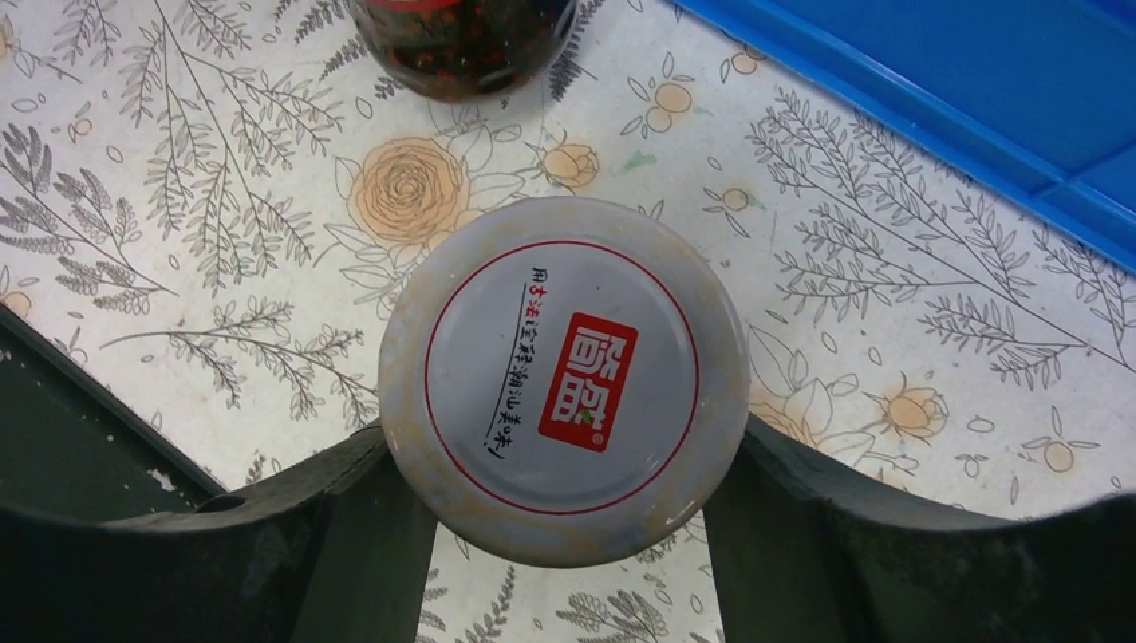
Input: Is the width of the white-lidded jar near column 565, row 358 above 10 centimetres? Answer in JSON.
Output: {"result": false}
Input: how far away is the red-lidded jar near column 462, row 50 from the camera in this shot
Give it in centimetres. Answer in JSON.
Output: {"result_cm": 16.0}
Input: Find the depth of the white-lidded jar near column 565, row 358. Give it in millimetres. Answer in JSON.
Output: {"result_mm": 93}
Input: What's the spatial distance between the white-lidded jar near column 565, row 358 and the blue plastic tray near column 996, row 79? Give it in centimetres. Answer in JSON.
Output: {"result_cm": 16.1}
